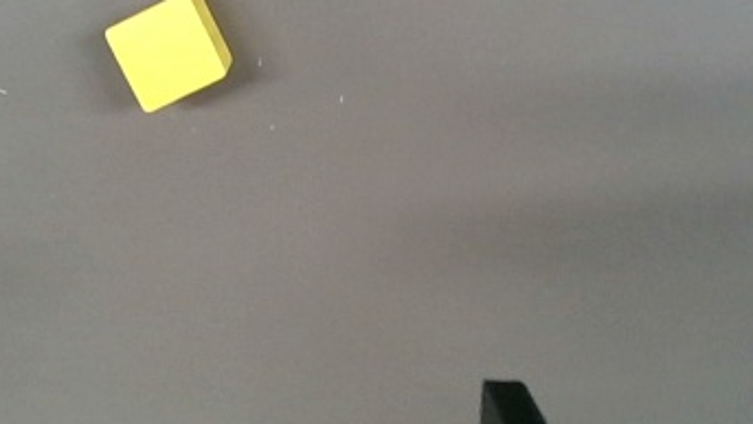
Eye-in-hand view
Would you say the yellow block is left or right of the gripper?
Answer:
left
